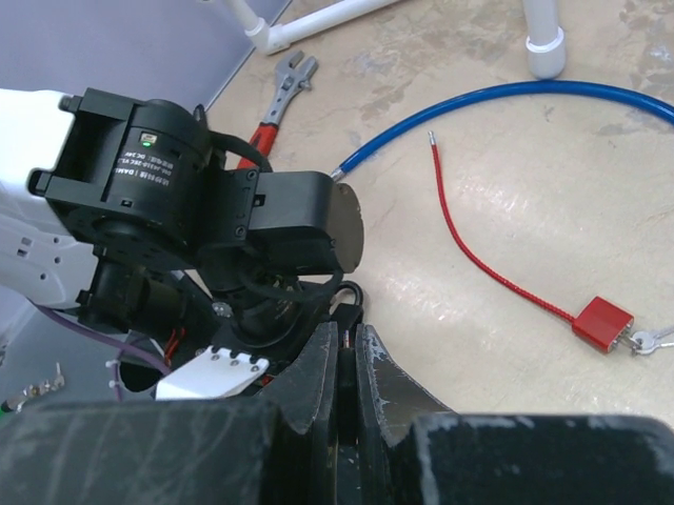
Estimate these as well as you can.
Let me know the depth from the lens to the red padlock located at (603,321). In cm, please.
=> Depth: 33.8cm.
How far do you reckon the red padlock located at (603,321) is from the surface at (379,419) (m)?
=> My estimate is 0.331m.
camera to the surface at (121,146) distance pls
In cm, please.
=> About 22.9cm from the camera.
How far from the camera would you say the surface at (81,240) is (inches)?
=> About 9.9in from the camera.
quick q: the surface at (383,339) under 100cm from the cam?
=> Yes
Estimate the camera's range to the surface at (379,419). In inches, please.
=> I'd say 2.9in.
